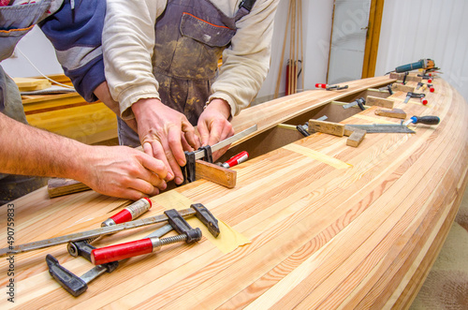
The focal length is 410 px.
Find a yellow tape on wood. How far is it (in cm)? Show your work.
Location: (225, 229)
Edge pixels: (157, 195), (240, 245)
Size in the image = sqrt((240 - 157)**2 + (245 - 195)**2) = 97 px
Actual size ~ 16.8 cm
Distance from the camera = focal length * actual size / size in the image = 410 * 16.8 / 97 = 71.0 cm
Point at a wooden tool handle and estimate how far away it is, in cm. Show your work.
Location: (121, 251)
Edge pixels: (91, 258), (152, 244)
Size in the image = sqrt((152 - 91)**2 + (258 - 244)**2) = 63 px
Actual size ~ 9.2 cm
Distance from the camera = focal length * actual size / size in the image = 410 * 9.2 / 63 = 59.9 cm
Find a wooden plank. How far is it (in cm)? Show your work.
Location: (65, 186)
Edge pixels: (47, 187), (88, 186)
Size in the image = sqrt((88 - 47)**2 + (187 - 186)**2) = 41 px
Actual size ~ 8.4 cm
Distance from the camera = focal length * actual size / size in the image = 410 * 8.4 / 41 = 84.0 cm
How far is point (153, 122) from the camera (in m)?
0.912
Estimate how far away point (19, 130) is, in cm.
68.6
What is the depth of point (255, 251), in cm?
66.0
